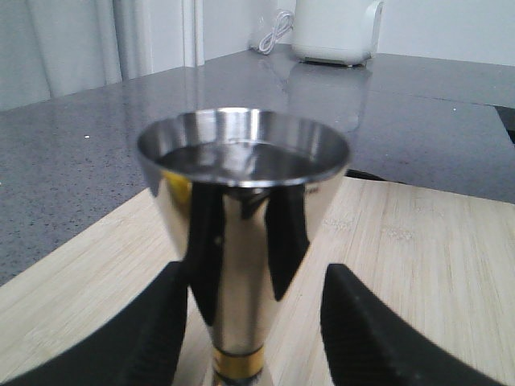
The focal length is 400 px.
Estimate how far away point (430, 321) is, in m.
0.198
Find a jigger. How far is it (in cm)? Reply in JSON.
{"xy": [236, 227], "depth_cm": 7.2}
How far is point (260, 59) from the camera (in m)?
1.036
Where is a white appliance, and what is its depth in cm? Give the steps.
Pixel: (335, 31)
Opposite edges: (293, 32), (378, 32)
Apparent span = 378 − 293 = 85 px
Physical span ≈ 20.8 cm
Depth = focal length × physical span / apparent span = 400 × 20.8 / 85 = 97.9 cm
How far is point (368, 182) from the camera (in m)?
0.340
